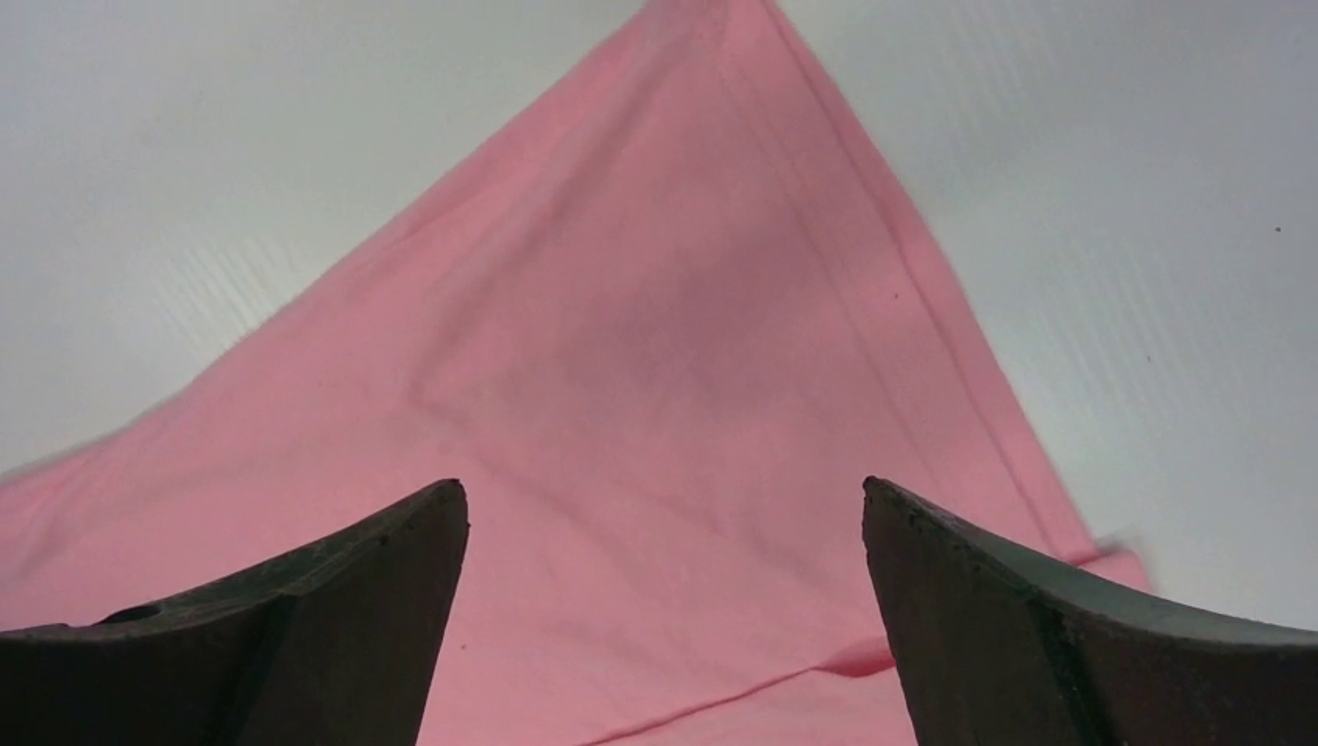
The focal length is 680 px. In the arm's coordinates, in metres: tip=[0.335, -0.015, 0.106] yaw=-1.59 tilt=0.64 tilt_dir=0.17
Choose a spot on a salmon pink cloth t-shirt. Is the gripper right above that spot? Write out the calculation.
Salmon pink cloth t-shirt: at (647, 334)
Going straight down, the gripper lands at: (700, 409)
Offset right in the picture ~ -0.019 m
Offset up in the picture ~ 0.027 m
Picture right, in the arm's axes = (cos(yaw), sin(yaw)) = (cos(-1.59), sin(-1.59)) = (-0.019, -1.000)
Picture up, in the arm's axes = (-sin(yaw), cos(yaw)) = (1.000, -0.019)
Move = offset right * picture right + offset up * picture up = -0.019 * (-0.019, -1.000) + 0.027 * (1.000, -0.019) = (0.027, 0.018) m
New position = tip + move = (0.335, -0.015) + (0.027, 0.018) = (0.362, 0.003) m
Length of the move = sqrt(0.027**2 + 0.018**2) = 0.032 m
Lined up (within 0.02 m)? 0.032 >= 0.02, so no
